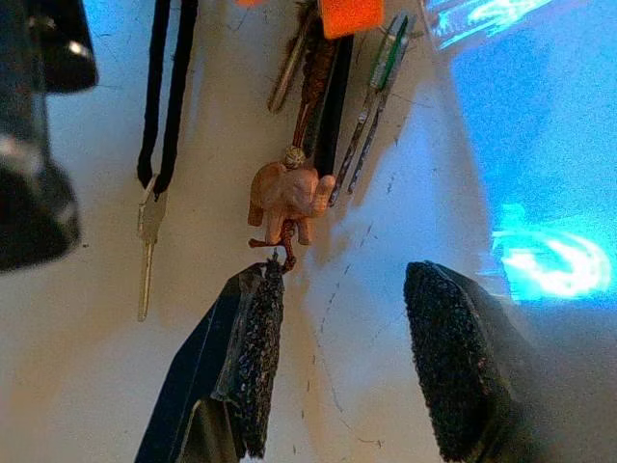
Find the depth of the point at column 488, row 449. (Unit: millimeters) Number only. 67
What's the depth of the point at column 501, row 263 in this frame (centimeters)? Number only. 11.0
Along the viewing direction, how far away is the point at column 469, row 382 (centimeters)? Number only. 7.2
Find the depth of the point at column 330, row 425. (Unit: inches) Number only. 5.4
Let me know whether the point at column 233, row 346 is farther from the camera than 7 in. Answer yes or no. no
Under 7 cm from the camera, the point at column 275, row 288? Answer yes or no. no
